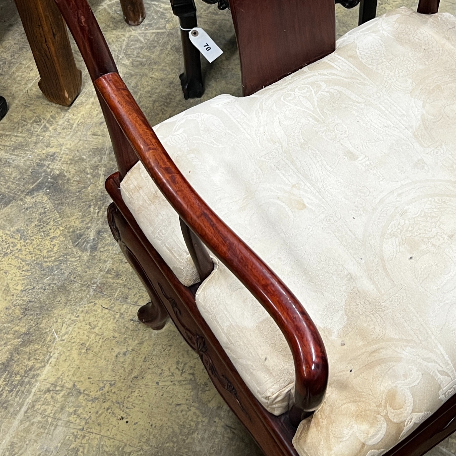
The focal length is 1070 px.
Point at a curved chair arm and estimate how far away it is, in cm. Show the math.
Location: (225, 246)
Edge pixels: (99, 78), (326, 386)
Apparent size = sqrt((326 - 99)^2 + (386 - 78)^2) = 383 px
Physical size ≈ 37.7 cm
Distance from the camera = focal length * physical size / apparent size = 1070 * 37.7 / 383 = 105.3 cm
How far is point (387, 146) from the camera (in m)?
1.28
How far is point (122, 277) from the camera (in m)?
1.61
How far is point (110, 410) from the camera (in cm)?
147.3
